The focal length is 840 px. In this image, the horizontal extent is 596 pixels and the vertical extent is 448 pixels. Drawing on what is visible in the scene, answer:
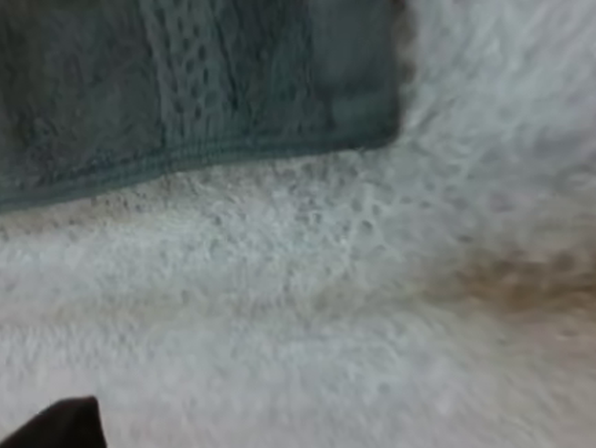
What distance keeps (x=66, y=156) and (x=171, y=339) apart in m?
0.065

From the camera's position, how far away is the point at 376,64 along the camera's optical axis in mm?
202

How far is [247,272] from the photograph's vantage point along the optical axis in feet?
0.753

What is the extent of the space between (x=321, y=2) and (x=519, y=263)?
0.080m

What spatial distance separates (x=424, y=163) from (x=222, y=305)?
7.3 centimetres

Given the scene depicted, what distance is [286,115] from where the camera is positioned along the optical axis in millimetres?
217

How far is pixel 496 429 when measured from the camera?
0.190 metres

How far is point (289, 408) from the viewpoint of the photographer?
0.224m

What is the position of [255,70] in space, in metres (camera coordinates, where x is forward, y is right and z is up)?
(0.220, -0.011, 0.039)

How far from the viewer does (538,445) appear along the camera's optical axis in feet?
0.604

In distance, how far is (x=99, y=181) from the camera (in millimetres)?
255

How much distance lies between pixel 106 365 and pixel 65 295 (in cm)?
2.7

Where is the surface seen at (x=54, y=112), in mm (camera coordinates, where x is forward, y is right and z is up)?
(262, -74, 34)

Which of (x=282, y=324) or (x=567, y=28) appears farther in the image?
(x=282, y=324)

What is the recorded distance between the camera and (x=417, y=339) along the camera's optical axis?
20.0 cm

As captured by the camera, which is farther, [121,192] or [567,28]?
[121,192]

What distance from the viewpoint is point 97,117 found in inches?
9.93

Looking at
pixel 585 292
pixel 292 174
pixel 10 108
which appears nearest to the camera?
pixel 585 292

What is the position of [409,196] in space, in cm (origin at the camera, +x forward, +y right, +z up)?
(20.0, 2.7, 0.7)

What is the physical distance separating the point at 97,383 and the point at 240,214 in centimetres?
8.1

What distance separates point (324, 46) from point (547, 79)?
5.6cm

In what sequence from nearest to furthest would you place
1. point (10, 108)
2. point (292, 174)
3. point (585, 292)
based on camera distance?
point (585, 292) → point (292, 174) → point (10, 108)

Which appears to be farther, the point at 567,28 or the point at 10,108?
the point at 10,108
